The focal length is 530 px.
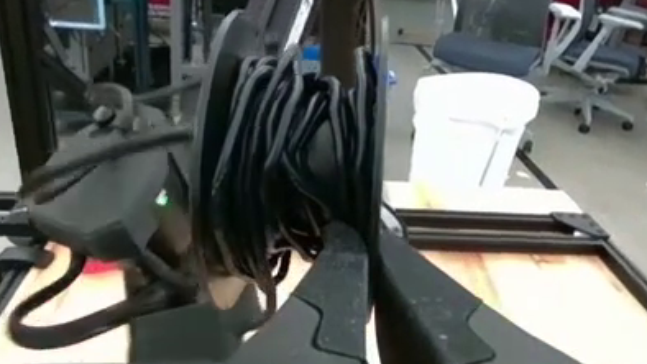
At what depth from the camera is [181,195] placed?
266mm

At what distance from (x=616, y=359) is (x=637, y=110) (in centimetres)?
385.6

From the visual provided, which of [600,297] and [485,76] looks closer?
[600,297]

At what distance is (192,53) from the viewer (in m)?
2.761

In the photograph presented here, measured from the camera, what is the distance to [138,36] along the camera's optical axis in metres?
2.331

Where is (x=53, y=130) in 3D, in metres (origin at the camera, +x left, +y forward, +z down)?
(0.307, 0.596, -0.059)

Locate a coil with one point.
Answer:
[284, 145]

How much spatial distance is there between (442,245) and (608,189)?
2347 mm

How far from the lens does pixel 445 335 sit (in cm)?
6.6

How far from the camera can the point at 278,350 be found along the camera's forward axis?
6.1 cm

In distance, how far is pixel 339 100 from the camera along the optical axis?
122 millimetres

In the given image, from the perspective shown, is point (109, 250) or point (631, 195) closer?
point (109, 250)

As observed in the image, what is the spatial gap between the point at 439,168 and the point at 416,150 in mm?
113

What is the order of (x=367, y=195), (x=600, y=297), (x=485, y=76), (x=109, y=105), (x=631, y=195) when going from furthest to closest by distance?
(x=631, y=195)
(x=485, y=76)
(x=600, y=297)
(x=109, y=105)
(x=367, y=195)

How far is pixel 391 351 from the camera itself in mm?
84

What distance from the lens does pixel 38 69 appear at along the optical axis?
0.547 metres

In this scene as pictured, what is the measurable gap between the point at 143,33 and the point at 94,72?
346mm

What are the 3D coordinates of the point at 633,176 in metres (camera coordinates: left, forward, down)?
(-1.662, 2.846, -0.032)
